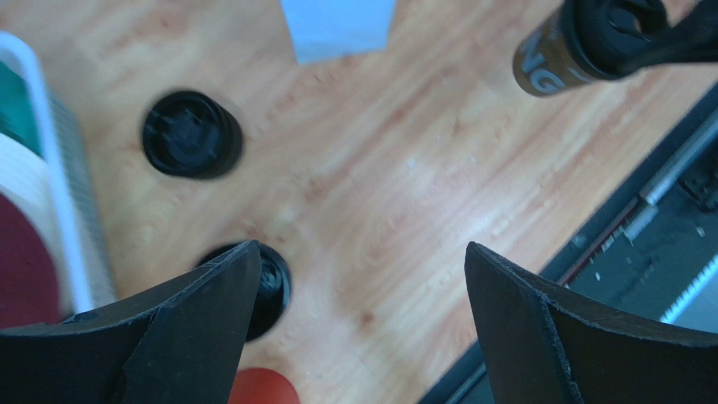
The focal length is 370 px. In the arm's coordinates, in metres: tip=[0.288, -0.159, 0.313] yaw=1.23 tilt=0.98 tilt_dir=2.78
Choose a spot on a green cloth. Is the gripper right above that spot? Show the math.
Green cloth: pixel (18, 127)
Where the gripper would land: (354, 245)
Gap right in the picture: about -0.301 m
Gap up in the picture: about 0.102 m
Picture right, in the arm's axes = (cos(yaw), sin(yaw)) = (cos(1.23), sin(1.23)) = (0.334, 0.942)
Picture up, in the arm's axes = (-sin(yaw), cos(yaw)) = (-0.942, 0.334)
Move = gap right * picture right + gap up * picture up = -0.301 * (0.334, 0.942) + 0.102 * (-0.942, 0.334) = (-0.197, -0.249) m
Target = tip + move = (0.288, -0.159) + (-0.197, -0.249) = (0.091, -0.408) m
Length of the move = sqrt((-0.197)^2 + (-0.249)^2) = 0.318 m
Lined up (within 0.02 m)? 0.318 >= 0.02, so no
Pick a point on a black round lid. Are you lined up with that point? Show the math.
Black round lid: pixel (190, 131)
Where the gripper would land: (354, 245)
Gap right in the picture: about -0.175 m
Gap up in the picture: about 0.118 m
Picture right, in the arm's axes = (cos(yaw), sin(yaw)) = (cos(1.23), sin(1.23)) = (0.334, 0.942)
Picture up, in the arm's axes = (-sin(yaw), cos(yaw)) = (-0.942, 0.334)
Move = gap right * picture right + gap up * picture up = -0.175 * (0.334, 0.942) + 0.118 * (-0.942, 0.334) = (-0.170, -0.125) m
Target = tip + move = (0.288, -0.159) + (-0.170, -0.125) = (0.118, -0.284) m
Length of the move = sqrt((-0.170)^2 + (-0.125)^2) = 0.211 m
Lined up (within 0.02 m)? 0.211 >= 0.02, so no
